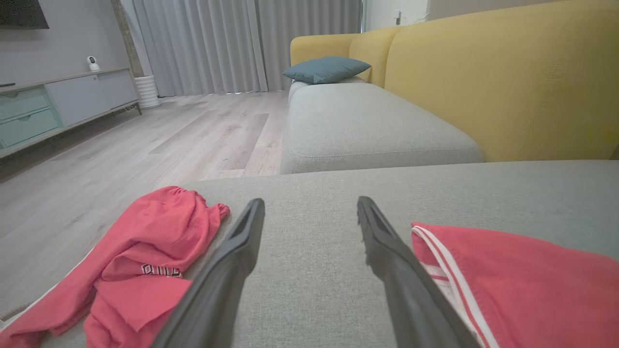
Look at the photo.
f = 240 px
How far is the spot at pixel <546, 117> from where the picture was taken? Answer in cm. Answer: The spot at pixel <546, 117> sits about 53.3 cm away.
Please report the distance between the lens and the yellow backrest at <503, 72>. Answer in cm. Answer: 60.5 cm or so.
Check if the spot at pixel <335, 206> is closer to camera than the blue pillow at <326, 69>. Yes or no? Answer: Yes.
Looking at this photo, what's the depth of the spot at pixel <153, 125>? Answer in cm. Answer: 219.6 cm from the camera.
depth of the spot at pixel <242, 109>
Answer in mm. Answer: It's roughly 2620 mm from the lens.
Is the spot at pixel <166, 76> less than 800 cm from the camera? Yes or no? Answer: Yes.
